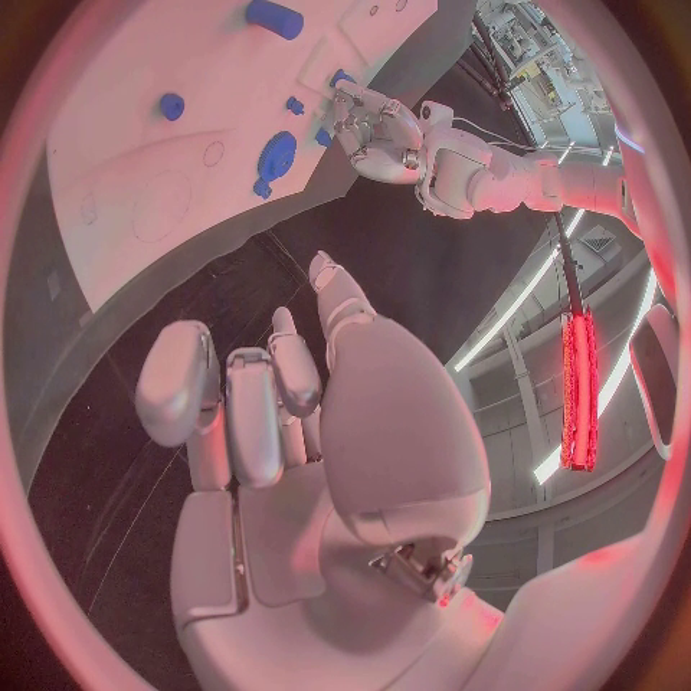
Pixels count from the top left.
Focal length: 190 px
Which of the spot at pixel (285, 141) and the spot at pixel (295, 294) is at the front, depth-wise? The spot at pixel (285, 141).
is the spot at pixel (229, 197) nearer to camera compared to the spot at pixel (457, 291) Yep.
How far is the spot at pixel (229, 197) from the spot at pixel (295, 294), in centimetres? 66.5 centimeters.
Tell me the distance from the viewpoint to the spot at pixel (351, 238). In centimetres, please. 89.8 centimeters.
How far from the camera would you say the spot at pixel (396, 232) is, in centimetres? 87.8 centimeters.
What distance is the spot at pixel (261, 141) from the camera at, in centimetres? 16.5 centimeters.
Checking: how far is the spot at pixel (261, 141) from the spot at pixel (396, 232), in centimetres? 84.7 centimeters.
